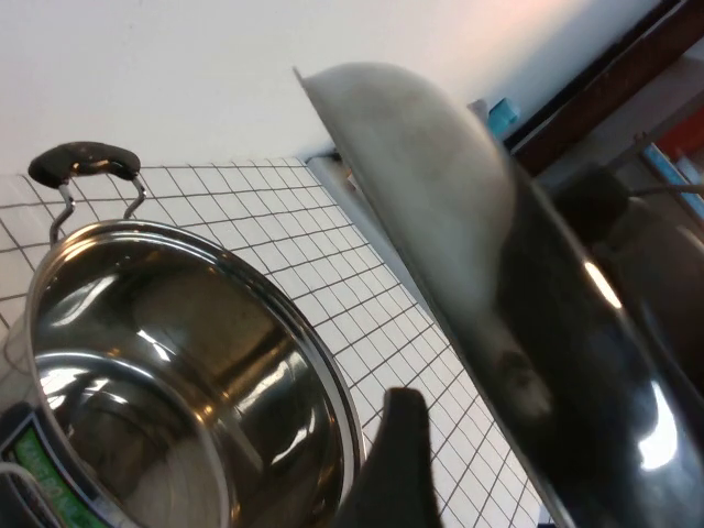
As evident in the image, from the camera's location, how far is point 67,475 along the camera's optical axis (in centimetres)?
29.9

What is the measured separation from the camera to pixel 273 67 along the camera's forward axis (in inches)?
29.62

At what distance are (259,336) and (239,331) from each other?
15 millimetres

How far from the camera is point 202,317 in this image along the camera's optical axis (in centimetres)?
49.4

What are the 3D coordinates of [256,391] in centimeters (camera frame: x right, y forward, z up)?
(-7.4, 50.4, -9.5)

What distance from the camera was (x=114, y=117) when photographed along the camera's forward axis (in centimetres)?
65.2

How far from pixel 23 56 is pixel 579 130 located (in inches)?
63.28

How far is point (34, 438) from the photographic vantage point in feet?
0.986

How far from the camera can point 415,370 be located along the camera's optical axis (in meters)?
0.844

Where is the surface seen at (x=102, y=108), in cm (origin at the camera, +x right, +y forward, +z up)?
(-23.6, 62.6, 15.0)

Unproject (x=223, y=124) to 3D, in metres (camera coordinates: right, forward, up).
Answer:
(-0.154, 0.783, 0.169)

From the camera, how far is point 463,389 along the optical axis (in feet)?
2.966

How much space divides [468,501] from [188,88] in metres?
0.536

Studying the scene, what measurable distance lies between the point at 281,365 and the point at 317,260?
35.8 centimetres

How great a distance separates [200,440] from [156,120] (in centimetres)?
37.5

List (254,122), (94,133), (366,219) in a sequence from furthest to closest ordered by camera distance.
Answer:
(366,219) → (254,122) → (94,133)

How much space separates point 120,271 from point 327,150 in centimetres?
64.7

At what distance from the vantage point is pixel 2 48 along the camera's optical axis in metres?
0.476

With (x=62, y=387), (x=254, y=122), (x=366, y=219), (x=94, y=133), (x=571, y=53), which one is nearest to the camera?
(x=62, y=387)

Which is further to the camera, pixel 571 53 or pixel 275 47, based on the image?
pixel 571 53

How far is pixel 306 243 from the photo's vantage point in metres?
0.863

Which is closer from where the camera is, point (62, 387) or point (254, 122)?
point (62, 387)

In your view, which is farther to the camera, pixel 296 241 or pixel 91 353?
pixel 296 241
